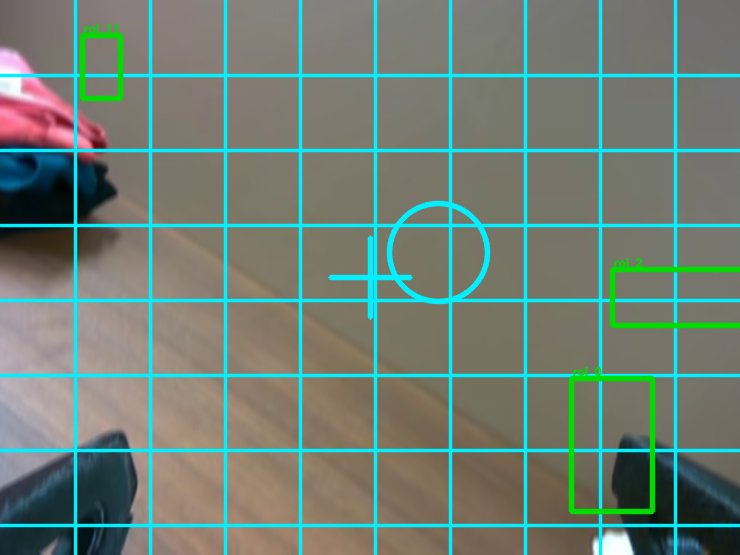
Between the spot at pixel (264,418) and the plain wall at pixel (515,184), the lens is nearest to the spot at pixel (264,418).
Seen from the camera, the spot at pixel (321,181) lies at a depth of 26.1 inches.
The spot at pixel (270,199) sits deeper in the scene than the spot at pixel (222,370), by 7.5 inches.
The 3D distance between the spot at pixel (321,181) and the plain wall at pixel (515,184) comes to 9.9 inches.
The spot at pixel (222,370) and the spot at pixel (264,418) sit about 2.9 inches from each other.
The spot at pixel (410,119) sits 23.8 inches from the camera.
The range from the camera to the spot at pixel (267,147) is 27.0 inches.
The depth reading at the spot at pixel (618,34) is 20.0 inches.
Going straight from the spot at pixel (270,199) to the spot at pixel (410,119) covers 8.9 inches.
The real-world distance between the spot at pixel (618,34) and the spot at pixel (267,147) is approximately 17.4 inches.
